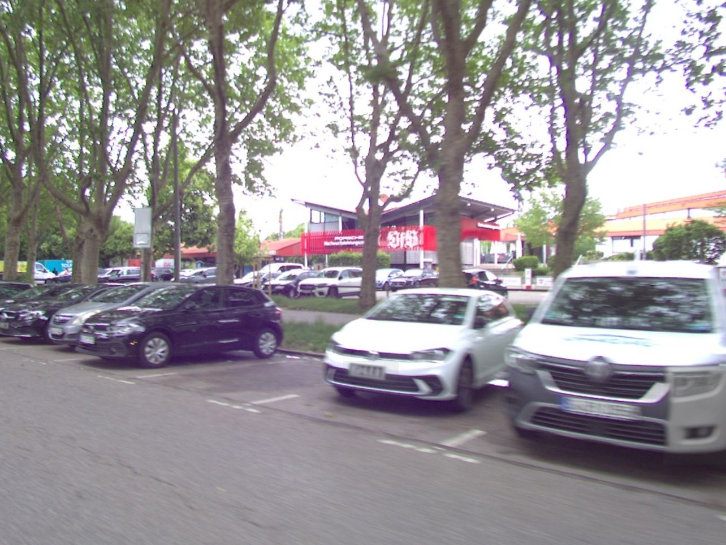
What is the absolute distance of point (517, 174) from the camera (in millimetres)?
21961

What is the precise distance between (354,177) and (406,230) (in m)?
26.3

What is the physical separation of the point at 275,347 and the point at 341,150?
683 inches

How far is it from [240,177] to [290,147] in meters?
6.01

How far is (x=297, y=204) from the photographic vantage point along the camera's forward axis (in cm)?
5281

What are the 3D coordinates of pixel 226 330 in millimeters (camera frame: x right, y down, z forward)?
(-2495, 1040, 10100)

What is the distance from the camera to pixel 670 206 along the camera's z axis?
6599cm

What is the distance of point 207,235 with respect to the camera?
60.0 m

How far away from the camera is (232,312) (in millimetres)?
10422

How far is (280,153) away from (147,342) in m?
23.6

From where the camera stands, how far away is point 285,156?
31.8 meters

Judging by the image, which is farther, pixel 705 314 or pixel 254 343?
pixel 254 343

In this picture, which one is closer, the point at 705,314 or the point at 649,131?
the point at 705,314

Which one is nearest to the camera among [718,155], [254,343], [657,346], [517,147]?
[657,346]

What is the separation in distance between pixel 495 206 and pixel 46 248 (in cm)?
5750

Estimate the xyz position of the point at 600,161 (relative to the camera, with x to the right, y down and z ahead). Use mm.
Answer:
(6742, -3127, 17103)

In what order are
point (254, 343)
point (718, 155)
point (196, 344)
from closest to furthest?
1. point (196, 344)
2. point (254, 343)
3. point (718, 155)

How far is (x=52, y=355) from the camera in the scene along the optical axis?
10527 millimetres

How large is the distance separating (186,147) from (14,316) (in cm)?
2786

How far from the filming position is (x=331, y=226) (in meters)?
50.8

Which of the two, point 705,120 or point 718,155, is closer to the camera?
point 705,120

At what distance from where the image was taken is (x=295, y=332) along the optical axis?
13.9 meters

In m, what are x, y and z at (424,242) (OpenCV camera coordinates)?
(4.69, -2.28, 45.22)
